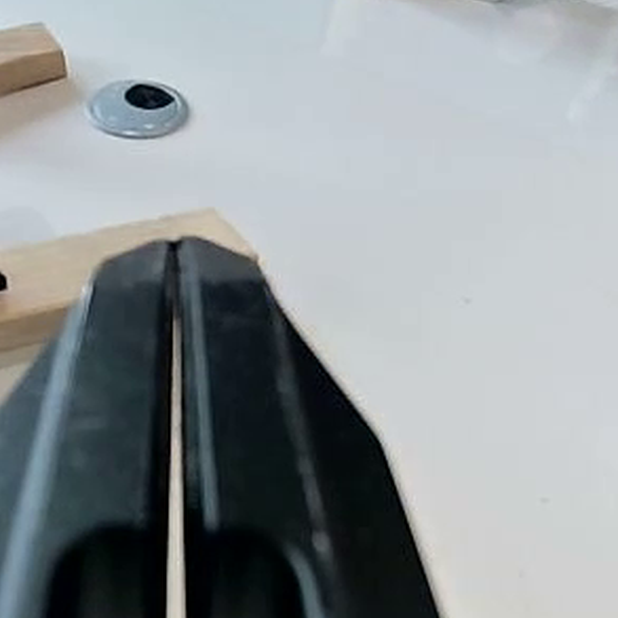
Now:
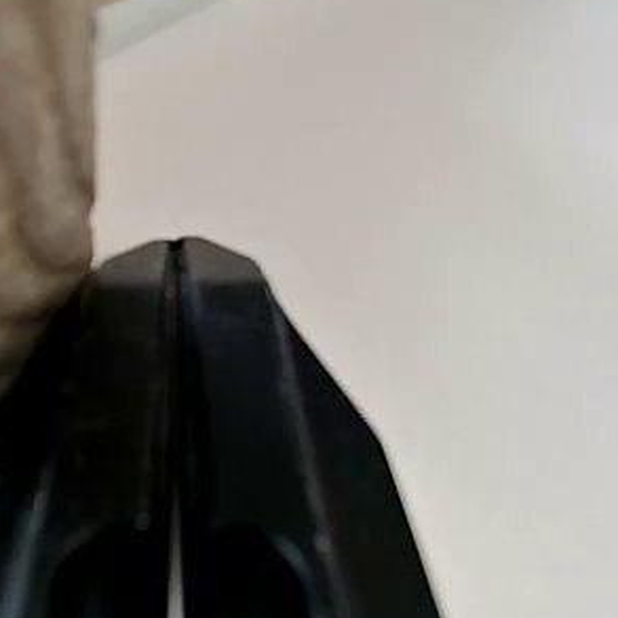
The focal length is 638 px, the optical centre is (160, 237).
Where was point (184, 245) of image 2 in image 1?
on the gripper
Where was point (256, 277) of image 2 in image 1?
on the gripper
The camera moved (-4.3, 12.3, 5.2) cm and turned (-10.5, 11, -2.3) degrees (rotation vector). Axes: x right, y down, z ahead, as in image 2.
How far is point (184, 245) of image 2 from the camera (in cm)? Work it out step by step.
Same point in image 1: it moves with the camera, so can't triangulate
Depth ~ 8.6 cm
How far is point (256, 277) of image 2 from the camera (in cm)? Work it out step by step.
Same point in image 1: it moves with the camera, so can't triangulate
Depth ~ 7.8 cm
